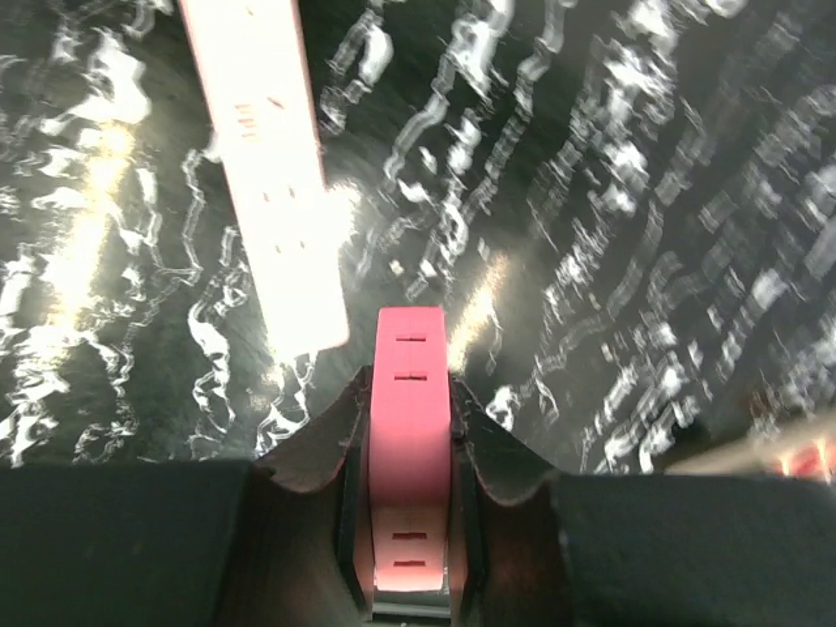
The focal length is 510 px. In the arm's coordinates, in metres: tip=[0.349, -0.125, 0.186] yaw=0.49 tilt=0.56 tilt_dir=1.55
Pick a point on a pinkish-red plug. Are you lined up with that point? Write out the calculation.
Pinkish-red plug: at (410, 417)
Where the gripper would land: (338, 257)
Offset right in the image ≈ -0.013 m (as if seen from straight overhead; perspective puts the point's pixel right of the landing spot)
Offset up in the image ≈ 0.017 m (as if seen from straight overhead; perspective puts the point's pixel below the landing spot)
Image right, in the arm's axes = (cos(yaw), sin(yaw)) = (cos(0.49), sin(0.49)) = (0.882, 0.471)
Image up, in the arm's axes = (-sin(yaw), cos(yaw)) = (-0.471, 0.882)
Move = offset right · image right + offset up · image up = -0.013 · (0.882, 0.471) + 0.017 · (-0.471, 0.882) = (-0.019, 0.009) m
New position = tip + move = (0.349, -0.125) + (-0.019, 0.009) = (0.330, -0.116) m
Distance to move = √((-0.019)² + 0.009²) = 0.021 m
Lined up (within 0.02 m)? 0.021 ≥ 0.02, so no
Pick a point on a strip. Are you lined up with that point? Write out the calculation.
Strip: at (267, 196)
Where the gripper would land: (338, 257)
Offset right in the image ≈ -0.035 m
Offset up in the image ≈ 0.034 m
Image right, in the arm's axes = (cos(yaw), sin(yaw)) = (cos(0.49), sin(0.49)) = (0.882, 0.471)
Image up, in the arm's axes = (-sin(yaw), cos(yaw)) = (-0.471, 0.882)
Move = offset right · image right + offset up · image up = -0.035 · (0.882, 0.471) + 0.034 · (-0.471, 0.882) = (-0.047, 0.014) m
New position = tip + move = (0.349, -0.125) + (-0.047, 0.014) = (0.302, -0.111) m
Distance to move = √((-0.047)² + 0.014²) = 0.049 m
Lined up (within 0.02 m)? 0.049 ≥ 0.02, so no
